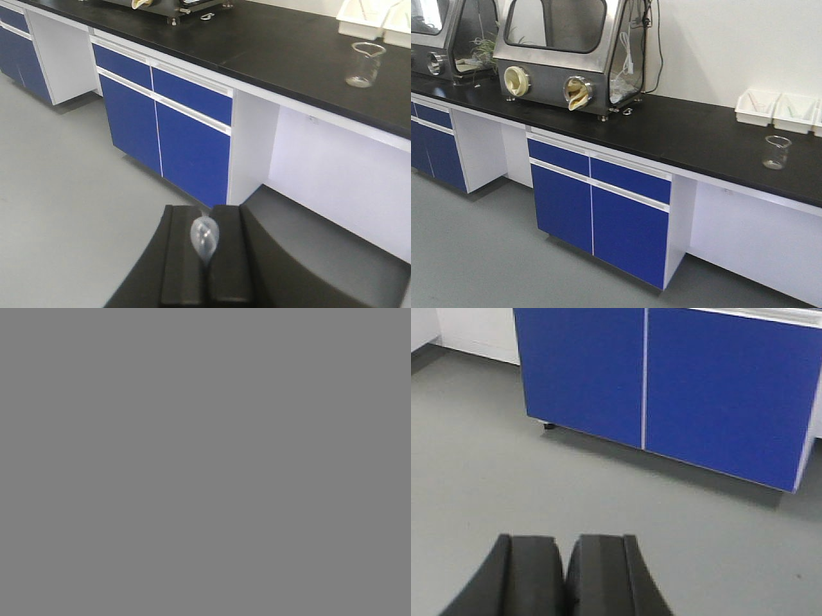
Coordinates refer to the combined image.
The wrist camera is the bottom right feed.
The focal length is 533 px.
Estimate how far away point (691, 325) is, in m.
1.15
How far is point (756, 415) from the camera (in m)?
1.19
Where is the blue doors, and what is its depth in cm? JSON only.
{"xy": [668, 363], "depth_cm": 123.0}
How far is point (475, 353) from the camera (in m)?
2.05
